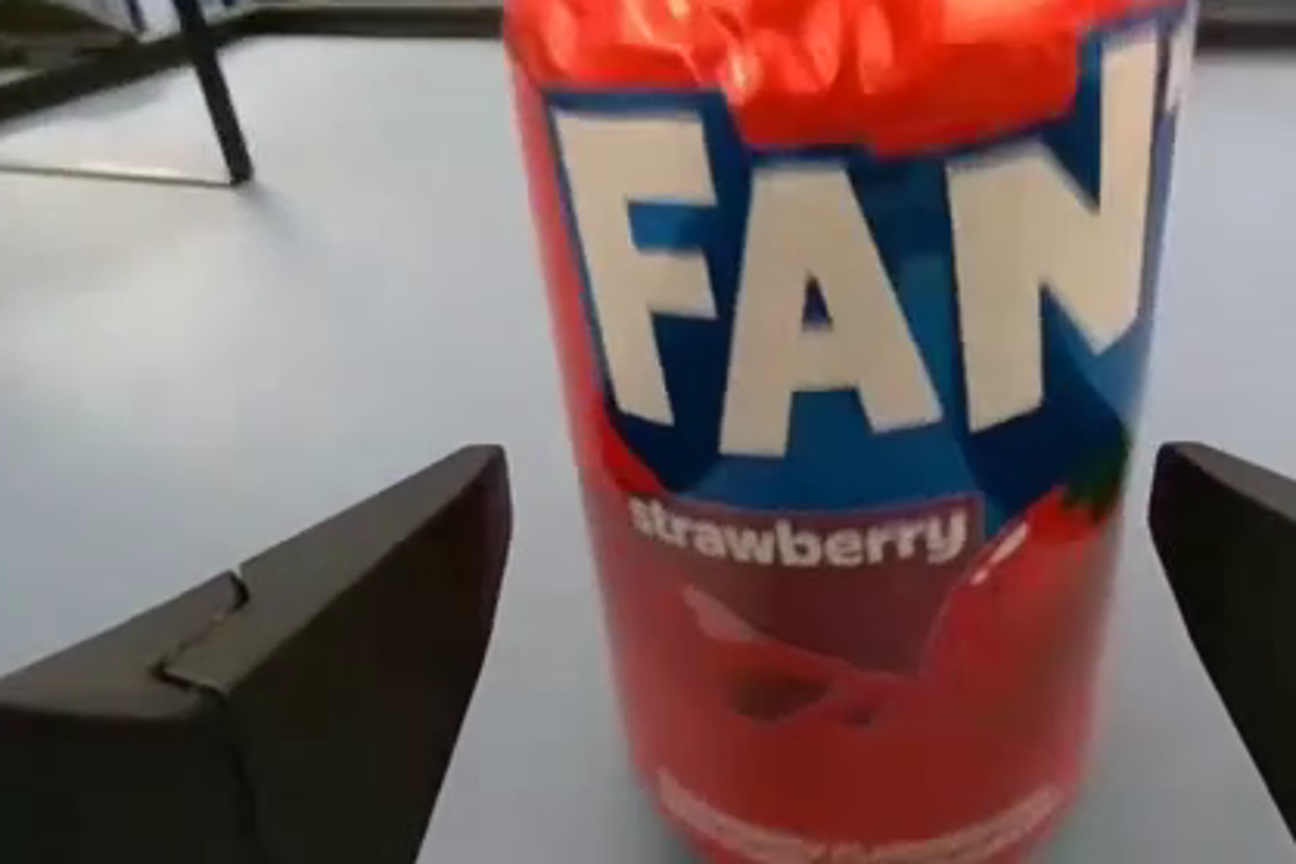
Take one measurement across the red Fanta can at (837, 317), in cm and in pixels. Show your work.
Actual span ≈ 6.0 cm
Edge pixels: (554, 317), (1148, 317)
Span in pixels = 1148 - 554 = 594 px
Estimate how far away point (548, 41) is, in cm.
8.8
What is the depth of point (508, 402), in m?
0.256
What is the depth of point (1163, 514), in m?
0.104
